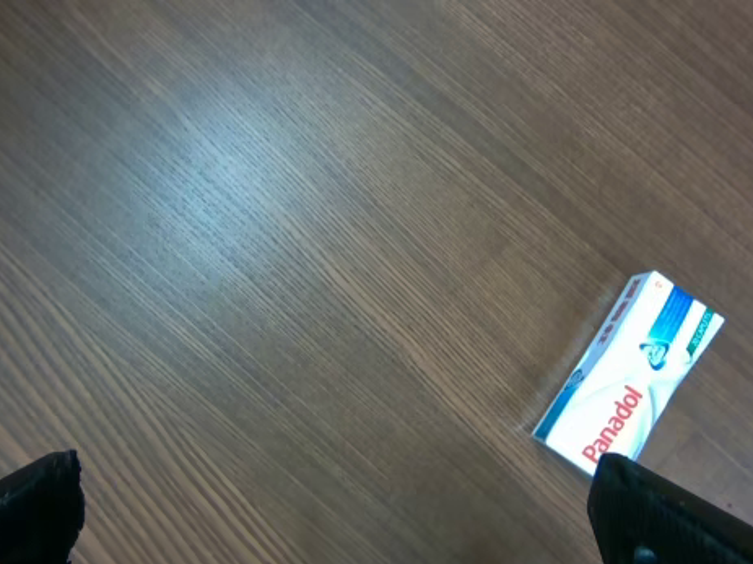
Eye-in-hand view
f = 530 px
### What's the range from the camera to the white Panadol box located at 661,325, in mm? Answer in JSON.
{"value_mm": 300}

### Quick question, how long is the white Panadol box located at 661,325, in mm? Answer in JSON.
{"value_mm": 118}

